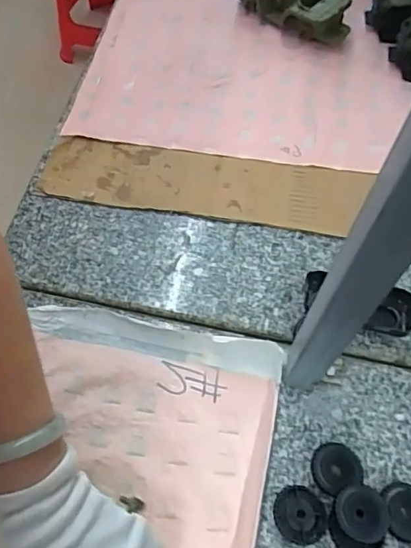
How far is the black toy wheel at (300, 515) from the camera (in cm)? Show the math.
Edge pixels: (300, 486), (300, 546)
Physical size ≈ 5.2 cm
Size in the image = 546 − 486 = 60 px
Focal length ≈ 490 px
Depth = focal length × physical size / size in the image = 490 × 5.2 / 60 = 42.5 cm
